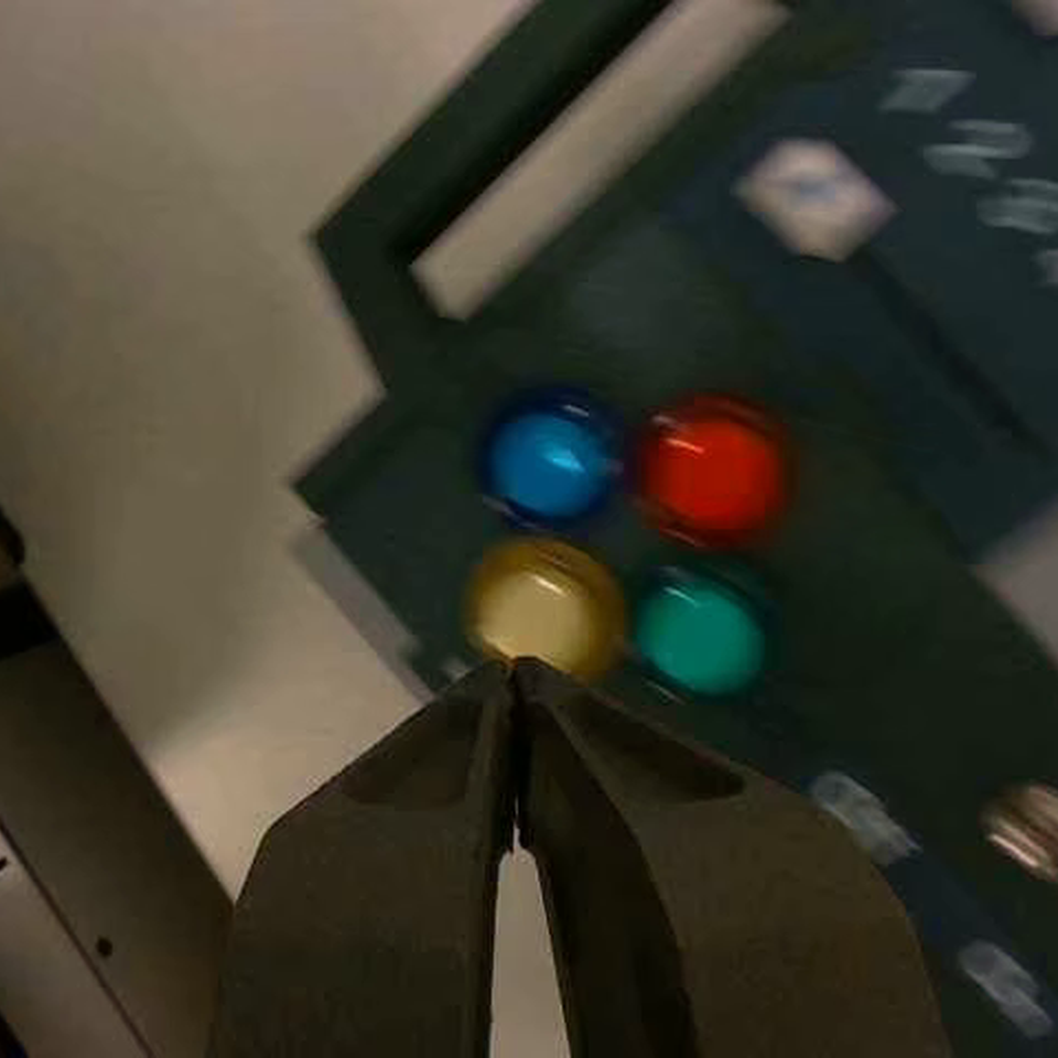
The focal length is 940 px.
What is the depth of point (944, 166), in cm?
17.6
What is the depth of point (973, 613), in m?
0.186
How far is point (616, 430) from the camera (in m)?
0.195
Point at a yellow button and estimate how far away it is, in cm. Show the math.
Location: (545, 605)
Endpoints: (469, 586), (623, 623)
Size in pixels = √((623 − 469)² + (623 − 586)²) = 158 px
Physical size ≈ 3.4 cm
Distance from the camera = focal length × physical size / size in pixels = 940 × 3.4 / 158 = 20.2 cm
